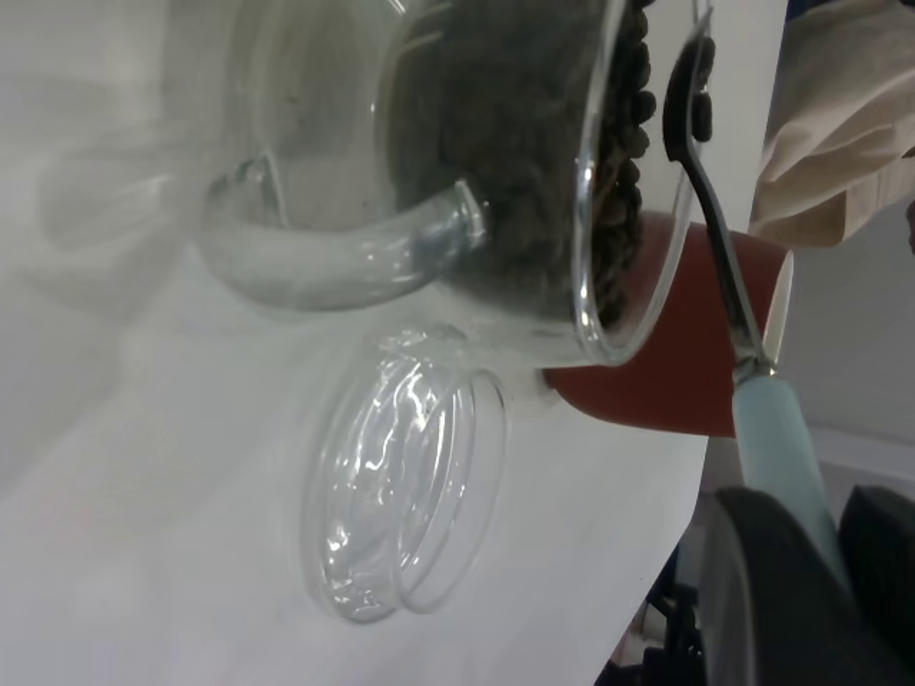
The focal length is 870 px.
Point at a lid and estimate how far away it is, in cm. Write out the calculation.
Location: (408, 475)
Edge pixels: (383, 617), (425, 364)
Size in the image = √((425 − 383)² + (617 − 364)²) = 256 px
True size ≈ 8.7 cm
Depth = focal length × true size ÷ size in the image = 870 × 8.7 ÷ 256 = 29.6 cm
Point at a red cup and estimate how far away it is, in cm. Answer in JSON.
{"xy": [675, 386], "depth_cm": 34.5}
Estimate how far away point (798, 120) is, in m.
0.937
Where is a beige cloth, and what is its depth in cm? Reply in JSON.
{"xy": [839, 136], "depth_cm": 97.4}
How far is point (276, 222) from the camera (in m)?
0.198
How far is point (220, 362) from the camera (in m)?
0.192
